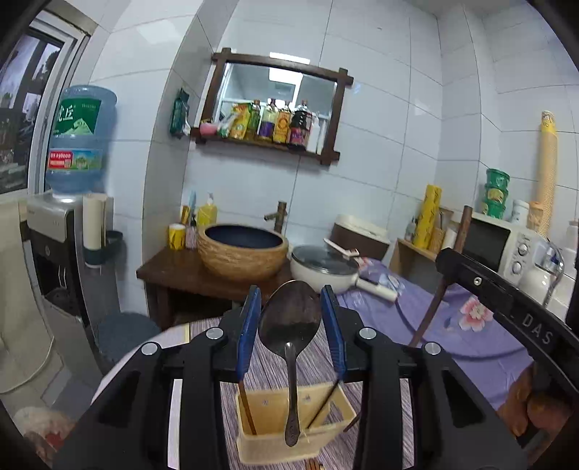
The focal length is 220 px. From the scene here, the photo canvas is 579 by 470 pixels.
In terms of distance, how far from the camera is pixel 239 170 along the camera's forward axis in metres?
1.09

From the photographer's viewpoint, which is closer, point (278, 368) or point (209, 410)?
point (209, 410)

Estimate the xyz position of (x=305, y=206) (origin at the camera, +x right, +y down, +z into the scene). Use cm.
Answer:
(8.4, -14.4, 117.6)

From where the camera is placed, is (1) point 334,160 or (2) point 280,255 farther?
(1) point 334,160

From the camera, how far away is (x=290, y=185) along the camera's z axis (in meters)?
1.14

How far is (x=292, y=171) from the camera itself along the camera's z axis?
3.681 ft

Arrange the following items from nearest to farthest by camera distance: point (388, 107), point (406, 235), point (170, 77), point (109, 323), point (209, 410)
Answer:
point (209, 410) < point (170, 77) < point (109, 323) < point (388, 107) < point (406, 235)

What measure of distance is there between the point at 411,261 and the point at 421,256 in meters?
0.09

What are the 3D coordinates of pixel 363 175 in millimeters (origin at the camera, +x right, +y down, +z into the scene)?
(412, -321, 1163)

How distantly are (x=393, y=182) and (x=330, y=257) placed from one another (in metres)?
0.66

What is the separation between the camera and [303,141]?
3.198 ft

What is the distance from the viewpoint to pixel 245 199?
1.13 metres

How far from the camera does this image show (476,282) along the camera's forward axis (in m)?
0.10

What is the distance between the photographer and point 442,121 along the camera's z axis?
3.598ft

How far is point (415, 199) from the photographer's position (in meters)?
1.23

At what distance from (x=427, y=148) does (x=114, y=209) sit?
5.599ft

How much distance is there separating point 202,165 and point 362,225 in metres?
0.86

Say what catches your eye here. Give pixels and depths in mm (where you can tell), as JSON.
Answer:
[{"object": "blue bottle", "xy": [78, 141]}, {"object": "dark metal spoon", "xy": [290, 318], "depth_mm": 113}, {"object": "long dark wooden chopstick", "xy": [434, 300], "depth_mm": 133}, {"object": "purple floral cloth", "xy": [470, 325], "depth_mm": 561}, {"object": "purple-grey striped cloth", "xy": [268, 365], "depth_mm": 445}]
